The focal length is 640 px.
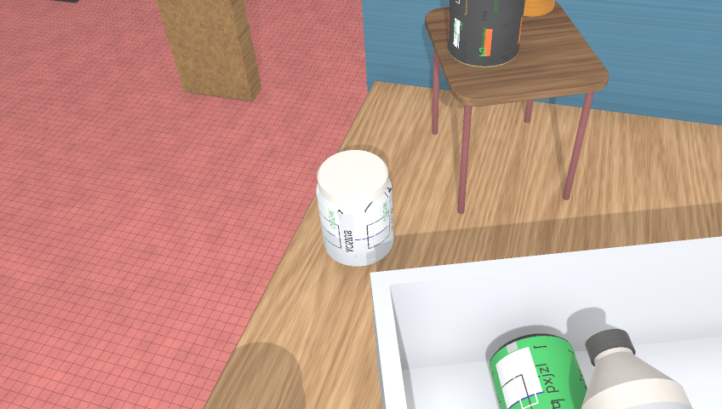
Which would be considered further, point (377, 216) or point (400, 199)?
point (400, 199)

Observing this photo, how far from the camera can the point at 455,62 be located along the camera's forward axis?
59.7 centimetres

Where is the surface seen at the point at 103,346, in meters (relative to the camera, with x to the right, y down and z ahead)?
(-0.617, 0.340, 1.534)

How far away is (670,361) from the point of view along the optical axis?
531 millimetres

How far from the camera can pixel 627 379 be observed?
0.394 metres

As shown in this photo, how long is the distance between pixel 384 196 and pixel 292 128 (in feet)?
5.100

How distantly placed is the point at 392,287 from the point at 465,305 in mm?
63

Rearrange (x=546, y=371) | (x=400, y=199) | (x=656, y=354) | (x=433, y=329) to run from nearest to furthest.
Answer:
(x=546, y=371), (x=433, y=329), (x=656, y=354), (x=400, y=199)

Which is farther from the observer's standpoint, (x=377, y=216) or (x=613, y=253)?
(x=377, y=216)

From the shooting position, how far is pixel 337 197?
1.847ft

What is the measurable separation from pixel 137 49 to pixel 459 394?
2.338 metres

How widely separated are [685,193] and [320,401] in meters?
0.437

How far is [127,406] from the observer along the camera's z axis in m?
1.418

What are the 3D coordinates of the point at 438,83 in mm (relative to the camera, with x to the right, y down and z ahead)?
(86, -136, 716)

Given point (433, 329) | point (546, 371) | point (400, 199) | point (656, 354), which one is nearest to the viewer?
point (546, 371)

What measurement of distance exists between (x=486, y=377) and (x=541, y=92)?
0.814ft

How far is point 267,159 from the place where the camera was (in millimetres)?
1990

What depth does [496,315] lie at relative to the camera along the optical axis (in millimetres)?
497

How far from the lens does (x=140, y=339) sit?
1.542 m

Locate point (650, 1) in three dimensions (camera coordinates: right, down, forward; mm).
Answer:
(304, -214, 674)

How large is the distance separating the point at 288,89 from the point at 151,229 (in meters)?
0.739

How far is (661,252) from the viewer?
0.464 metres

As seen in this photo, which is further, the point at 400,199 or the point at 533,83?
the point at 400,199
